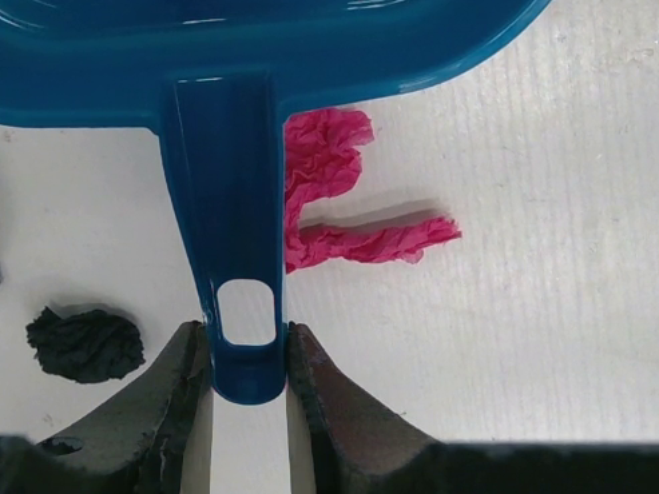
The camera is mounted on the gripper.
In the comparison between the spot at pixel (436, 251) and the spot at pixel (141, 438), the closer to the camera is the spot at pixel (141, 438).
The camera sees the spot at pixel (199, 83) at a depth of 9.9 cm.
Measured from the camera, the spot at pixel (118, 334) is 25.4 cm away.
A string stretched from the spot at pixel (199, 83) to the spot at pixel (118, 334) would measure 18.4 cm.
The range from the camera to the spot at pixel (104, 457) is 6.3 cm.
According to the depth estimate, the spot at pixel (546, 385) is 26.0 cm from the camera.
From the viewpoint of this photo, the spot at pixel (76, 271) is 25.7 cm away.
